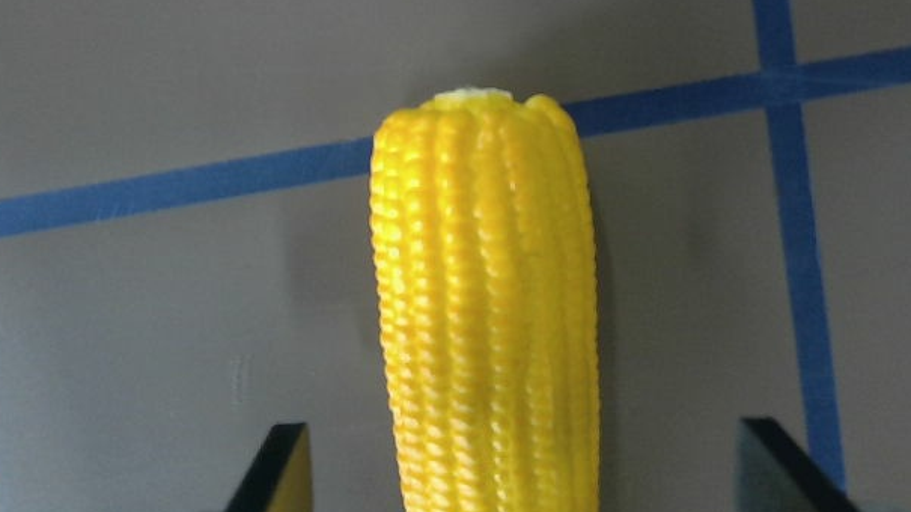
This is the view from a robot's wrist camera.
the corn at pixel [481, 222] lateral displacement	0.9 cm left
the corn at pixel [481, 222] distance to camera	14.4 cm
